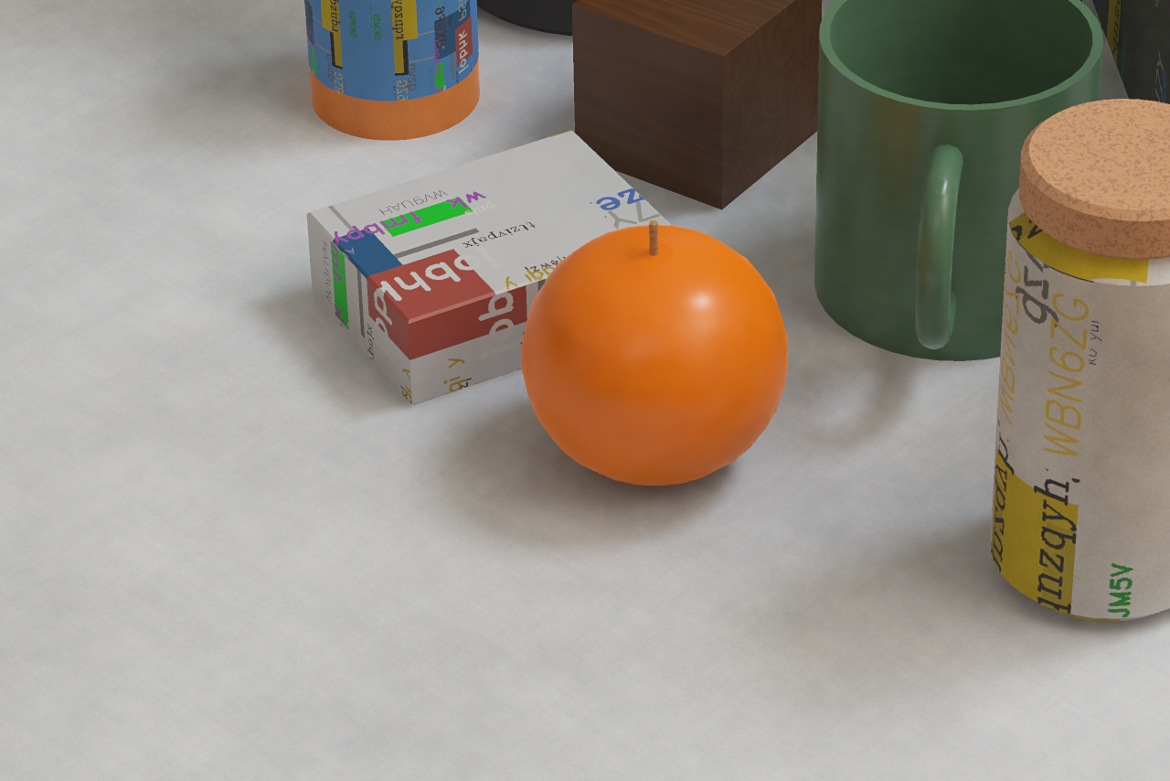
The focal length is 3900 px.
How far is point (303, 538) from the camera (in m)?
1.09
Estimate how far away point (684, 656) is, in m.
1.05
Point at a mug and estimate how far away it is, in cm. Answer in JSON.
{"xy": [933, 161], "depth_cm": 110.5}
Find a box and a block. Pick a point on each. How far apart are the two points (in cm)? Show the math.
Box: at (462, 258), depth ≈ 115.1 cm
Block: at (696, 89), depth ≈ 120.5 cm
Gap across the image ≈ 8.9 cm
Depth gap = 120.5 - 115.1 = 5.4 cm
Distance = √(gap across the image² + depth gap²) = √(8.9² + 5.4²) = 10.4 cm
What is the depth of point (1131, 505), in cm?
102.7
